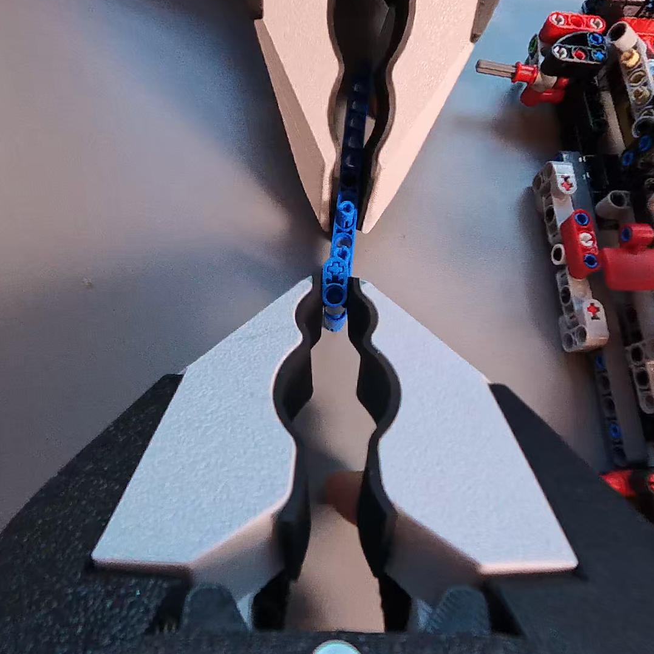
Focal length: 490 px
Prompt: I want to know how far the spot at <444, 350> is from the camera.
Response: approximately 0.103m

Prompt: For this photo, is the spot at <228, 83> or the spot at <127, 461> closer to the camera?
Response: the spot at <127, 461>

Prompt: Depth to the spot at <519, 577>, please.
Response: approximately 0.062m

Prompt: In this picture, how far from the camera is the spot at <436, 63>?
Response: approximately 0.144m

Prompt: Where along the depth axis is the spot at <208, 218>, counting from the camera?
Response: approximately 0.176m

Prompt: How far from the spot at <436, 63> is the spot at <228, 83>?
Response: approximately 0.088m

